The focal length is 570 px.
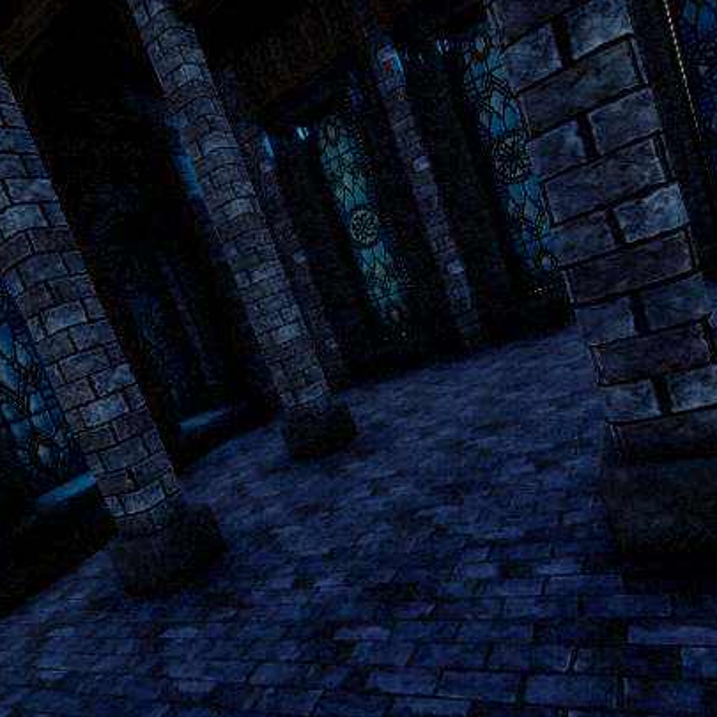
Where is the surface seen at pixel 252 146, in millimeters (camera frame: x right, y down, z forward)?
(-2266, -4329, 11979)

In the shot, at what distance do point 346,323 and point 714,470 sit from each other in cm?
994

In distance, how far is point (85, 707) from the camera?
317 centimetres

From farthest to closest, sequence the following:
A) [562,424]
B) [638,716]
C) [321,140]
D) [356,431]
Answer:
[321,140]
[356,431]
[562,424]
[638,716]

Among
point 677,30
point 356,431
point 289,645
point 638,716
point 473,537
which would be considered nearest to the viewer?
point 638,716

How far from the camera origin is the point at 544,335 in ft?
33.4

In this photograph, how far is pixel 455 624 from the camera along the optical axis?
292 cm

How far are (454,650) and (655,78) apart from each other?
31.3 feet

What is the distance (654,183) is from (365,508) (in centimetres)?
331

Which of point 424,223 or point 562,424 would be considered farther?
point 424,223

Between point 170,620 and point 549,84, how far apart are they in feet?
13.4

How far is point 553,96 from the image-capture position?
2734mm

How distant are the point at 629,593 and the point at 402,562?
4.69 ft

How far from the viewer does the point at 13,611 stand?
5313 mm

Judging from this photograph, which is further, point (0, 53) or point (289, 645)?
point (0, 53)

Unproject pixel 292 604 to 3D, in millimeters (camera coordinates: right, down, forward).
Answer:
(-450, 1666, 3653)

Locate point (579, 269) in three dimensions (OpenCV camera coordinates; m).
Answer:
(1.01, -0.40, 2.84)

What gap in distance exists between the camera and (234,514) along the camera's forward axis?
607 cm

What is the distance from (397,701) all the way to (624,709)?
92 cm

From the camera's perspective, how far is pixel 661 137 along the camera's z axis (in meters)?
2.67

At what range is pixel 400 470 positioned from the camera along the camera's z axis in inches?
223

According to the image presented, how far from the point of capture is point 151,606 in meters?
4.35

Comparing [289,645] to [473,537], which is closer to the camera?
[289,645]
